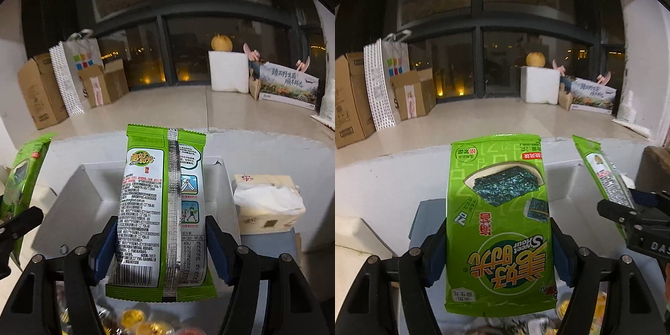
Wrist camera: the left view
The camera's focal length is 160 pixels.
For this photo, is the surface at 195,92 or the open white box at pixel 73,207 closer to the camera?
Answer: The open white box at pixel 73,207 is closest.
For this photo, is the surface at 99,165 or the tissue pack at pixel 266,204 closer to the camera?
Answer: The tissue pack at pixel 266,204 is closest.
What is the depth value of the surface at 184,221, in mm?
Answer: The surface at 184,221 sits about 104 mm away.
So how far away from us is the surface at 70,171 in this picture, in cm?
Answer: I'd say 52.3 cm.
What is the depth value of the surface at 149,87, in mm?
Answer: Estimated at 808 mm.
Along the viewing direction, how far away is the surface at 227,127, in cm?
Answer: The surface at 227,127 sits about 32.9 cm away.
